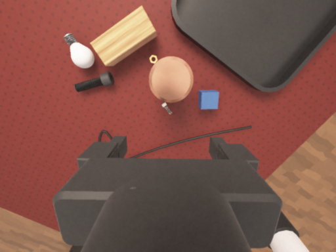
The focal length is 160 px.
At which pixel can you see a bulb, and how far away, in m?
(79, 52), 0.271 m

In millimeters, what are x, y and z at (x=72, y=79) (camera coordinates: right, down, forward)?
(-186, -90, 319)

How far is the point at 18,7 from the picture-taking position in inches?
10.97

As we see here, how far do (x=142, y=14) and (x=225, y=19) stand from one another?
143mm

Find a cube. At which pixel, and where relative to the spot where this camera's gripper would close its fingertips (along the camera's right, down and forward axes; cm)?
(208,99), offset (7.4, -6.7, 13.6)

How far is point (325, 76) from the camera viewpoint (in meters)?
0.32

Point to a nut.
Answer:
(151, 57)

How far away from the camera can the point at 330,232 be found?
1299 millimetres

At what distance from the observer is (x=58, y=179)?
39.6cm

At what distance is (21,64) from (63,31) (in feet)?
0.34

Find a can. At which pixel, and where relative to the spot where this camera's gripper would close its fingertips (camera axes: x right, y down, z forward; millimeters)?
(171, 79), offset (3, -72, 25)

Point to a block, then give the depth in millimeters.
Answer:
(124, 37), 257 millimeters

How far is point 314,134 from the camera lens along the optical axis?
1017 mm

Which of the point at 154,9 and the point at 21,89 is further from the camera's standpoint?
the point at 21,89

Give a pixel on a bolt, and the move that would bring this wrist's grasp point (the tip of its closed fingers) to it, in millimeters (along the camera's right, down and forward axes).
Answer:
[167,108], offset (-2, -55, 167)

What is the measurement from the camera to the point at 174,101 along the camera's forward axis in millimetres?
201

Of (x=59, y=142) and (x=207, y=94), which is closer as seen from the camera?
(x=207, y=94)

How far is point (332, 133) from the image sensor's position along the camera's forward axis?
1.01 m

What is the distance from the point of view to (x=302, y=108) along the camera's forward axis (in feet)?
1.12

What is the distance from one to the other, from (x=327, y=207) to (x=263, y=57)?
5.042 feet

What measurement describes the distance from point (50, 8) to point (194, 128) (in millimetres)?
339

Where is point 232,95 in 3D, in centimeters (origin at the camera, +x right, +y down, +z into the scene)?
(13.0, -6.2, 33.1)

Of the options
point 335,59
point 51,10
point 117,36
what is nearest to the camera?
point 117,36
